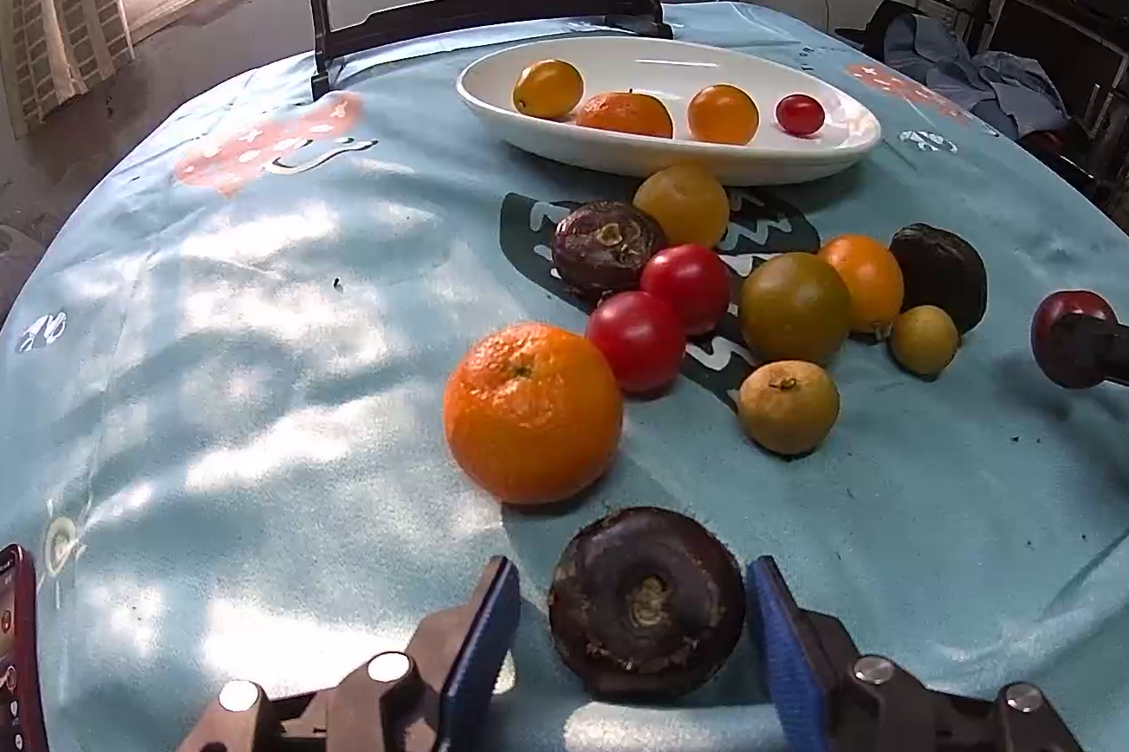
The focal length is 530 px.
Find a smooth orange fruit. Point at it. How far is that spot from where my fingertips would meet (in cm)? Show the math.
Where the fingertips would meet: at (628, 568), depth ≈ 13.1 cm
Smooth orange fruit: at (531, 402), depth ≈ 11.8 cm
Forward = object depth - fingertip depth = 11.8 - 13.1 = -1.3 cm
Right of the fingertips ≈ -2.2 cm
Down from the fingertips ≈ -4.1 cm
Total distance = √(forward² + right² + down²) = √((-1.3)² + (-2.2)² + (-4.1)²) = 4.8 cm
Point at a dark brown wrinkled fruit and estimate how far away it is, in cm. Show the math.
Pixel: (646, 598)
Edges: (549, 603), (743, 603)
Size in the image = 743 - 549 = 194 px
Real size ≈ 4.1 cm
Distance from the camera = focal length · real size / size in the image = 530 · 4.1 / 194 = 11.2 cm
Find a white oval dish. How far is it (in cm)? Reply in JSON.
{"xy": [671, 69], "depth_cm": 34.5}
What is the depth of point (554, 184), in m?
0.237
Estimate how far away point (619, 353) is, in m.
0.150
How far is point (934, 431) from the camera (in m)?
0.161
